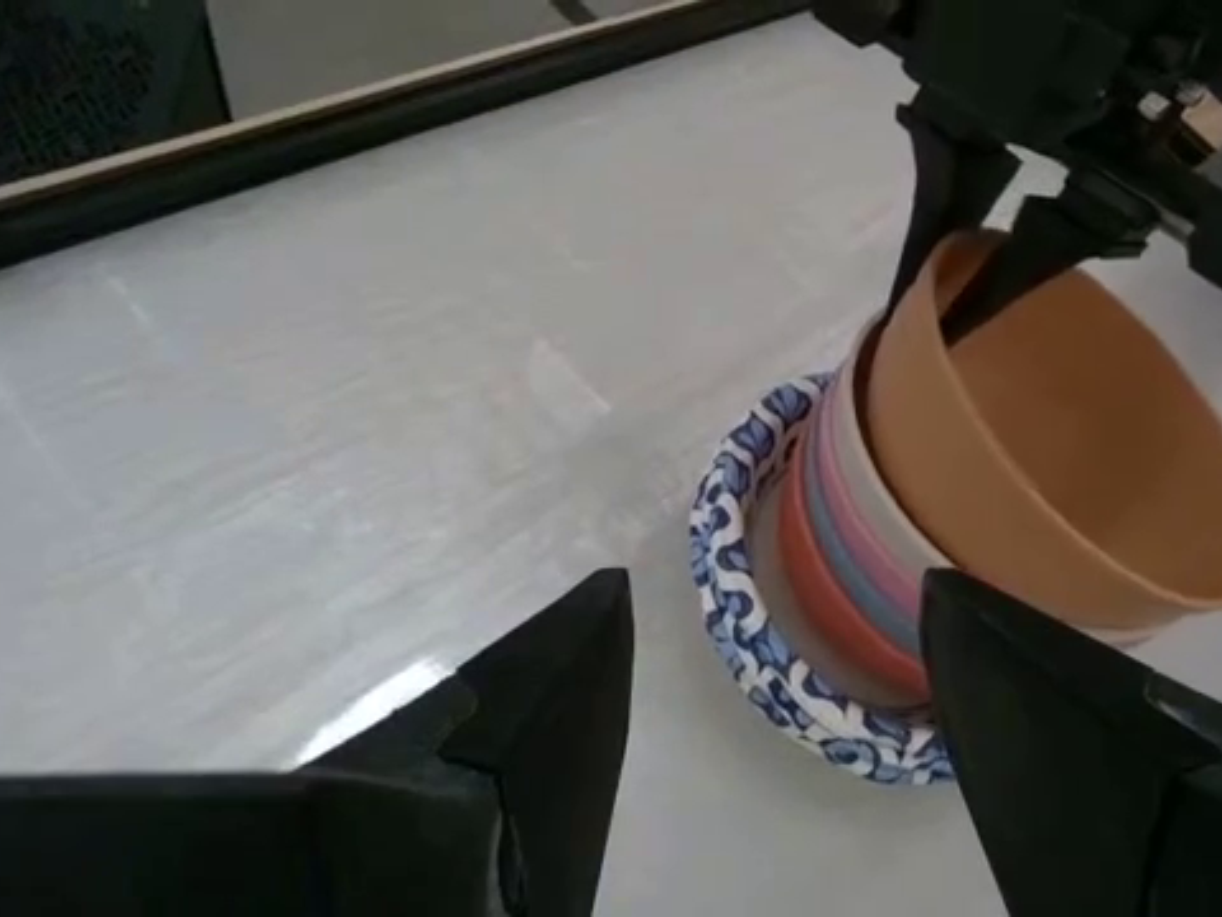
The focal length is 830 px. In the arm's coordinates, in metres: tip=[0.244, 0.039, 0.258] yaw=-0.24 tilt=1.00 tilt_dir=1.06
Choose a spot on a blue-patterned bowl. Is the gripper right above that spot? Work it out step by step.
Blue-patterned bowl: at (882, 742)
Spot straight below the gripper: (475, 872)
Gap right in the picture: about 0.095 m
Gap up in the picture: about 0.023 m
Picture right, in the arm's axes = (cos(yaw), sin(yaw)) = (cos(-0.24), sin(-0.24)) = (0.971, -0.238)
Picture up, in the arm's axes = (-sin(yaw), cos(yaw)) = (0.238, 0.971)
Move = gap right * picture right + gap up * picture up = 0.095 * (0.971, -0.238) + 0.023 * (0.238, 0.971) = (0.098, 0.000) m
New position = tip + move = (0.244, 0.039) + (0.098, 0.000) = (0.342, 0.039) m
Length of the move = sqrt(0.098^2 + 0.000^2) = 0.098 m
Lined up (within 0.02 m)? 0.098 >= 0.02, so no
